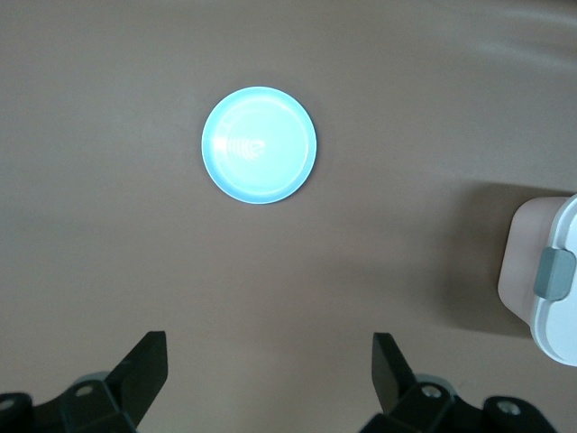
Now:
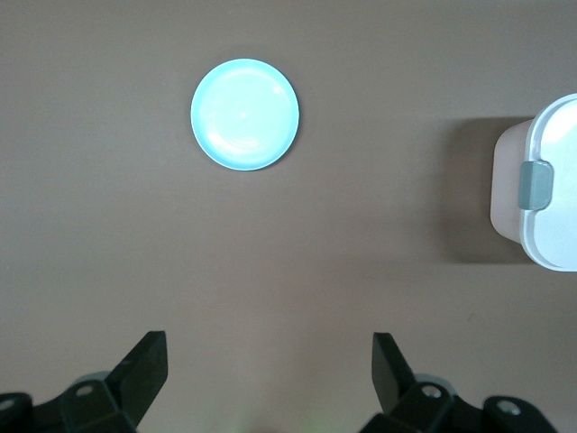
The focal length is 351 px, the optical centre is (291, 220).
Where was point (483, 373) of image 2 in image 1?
out of view
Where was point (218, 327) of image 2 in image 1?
[200, 359]
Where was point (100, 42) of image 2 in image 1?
[117, 47]
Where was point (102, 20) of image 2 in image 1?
[123, 24]
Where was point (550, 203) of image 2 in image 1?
[568, 295]
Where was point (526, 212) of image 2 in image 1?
[540, 299]
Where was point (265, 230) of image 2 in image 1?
[263, 266]
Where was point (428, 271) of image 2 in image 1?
[426, 332]
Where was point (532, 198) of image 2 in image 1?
[550, 288]
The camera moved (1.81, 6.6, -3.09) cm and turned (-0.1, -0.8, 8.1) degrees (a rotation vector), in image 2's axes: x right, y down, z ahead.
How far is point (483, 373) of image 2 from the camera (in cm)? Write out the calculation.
In image 1: out of view, so can't triangulate
Depth by eye ~ 66.0 cm
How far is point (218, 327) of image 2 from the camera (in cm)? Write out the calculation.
In image 1: (200, 359)
Lens distortion: small
Corrected for the turn = (200, 359) rotated by (0.1, 0.8, -8.1) degrees = (226, 369)
Parallax in y = 369 - 327 = 42 px
Pixels from centre = 369 - 220 = 149 px
Depth = (focal length * move down - pixels from centre * move ahead) / parallax = (351 * 6.6 - 149 * (-3.09)) / 42 = (2316.6 - (-460.41)) / 42 = 2777.01 / 42 = 66.1 cm
